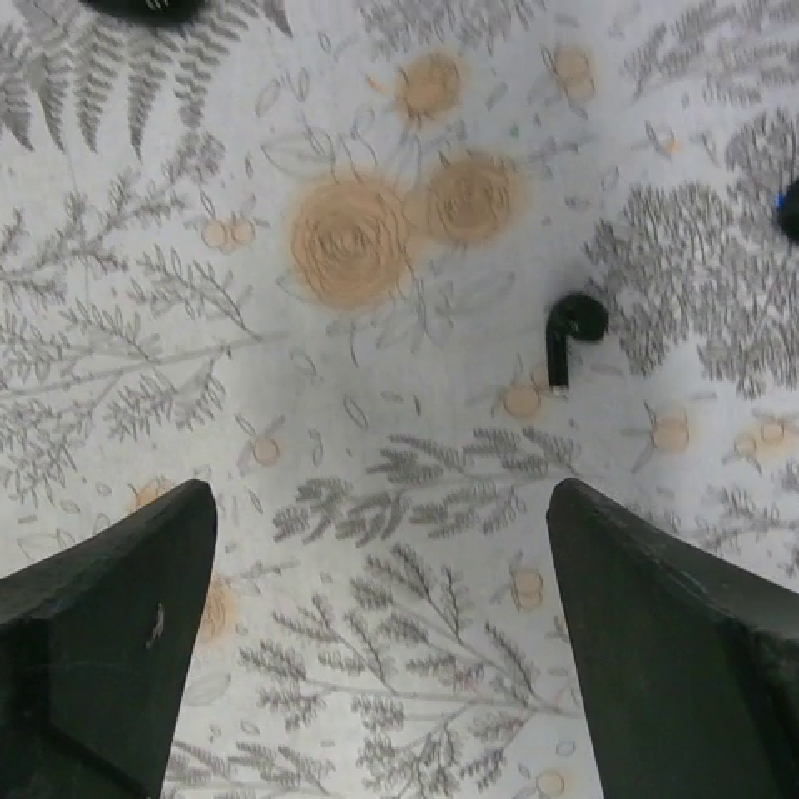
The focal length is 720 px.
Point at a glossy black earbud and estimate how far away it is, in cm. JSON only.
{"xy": [576, 323], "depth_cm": 22.5}
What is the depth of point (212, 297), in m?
0.25
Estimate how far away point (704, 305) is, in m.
0.22
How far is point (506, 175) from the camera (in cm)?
23.2
